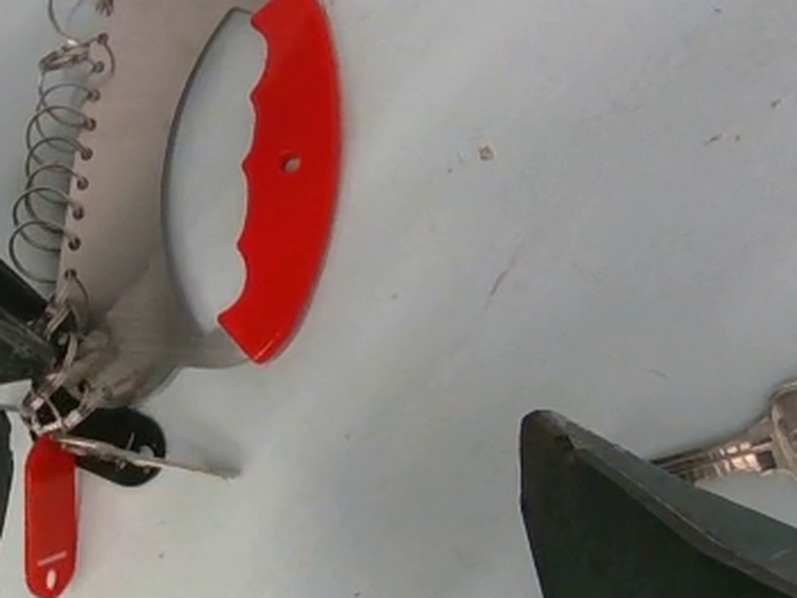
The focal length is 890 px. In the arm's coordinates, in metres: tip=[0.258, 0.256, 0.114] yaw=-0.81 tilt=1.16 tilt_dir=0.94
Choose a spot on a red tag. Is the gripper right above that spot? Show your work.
Red tag: pixel (48, 460)
Going straight down, the gripper lands at: (402, 473)
Gap right in the image ≈ -0.100 m
Gap up in the image ≈ 0.005 m
Image right, in the arm's axes = (cos(yaw), sin(yaw)) = (cos(-0.81), sin(-0.81)) = (0.689, -0.724)
Image up, in the arm's axes = (-sin(yaw), cos(yaw)) = (0.724, 0.689)
Move = gap right * image right + gap up * image up = -0.100 * (0.689, -0.724) + 0.005 * (0.724, 0.689) = (-0.065, 0.076) m
New position = tip + move = (0.258, 0.256) + (-0.065, 0.076) = (0.193, 0.332) m
Length of the move = sqrt((-0.065)^2 + 0.076^2) = 0.100 m
Lined up (within 0.02 m)? 0.100 >= 0.02, so no
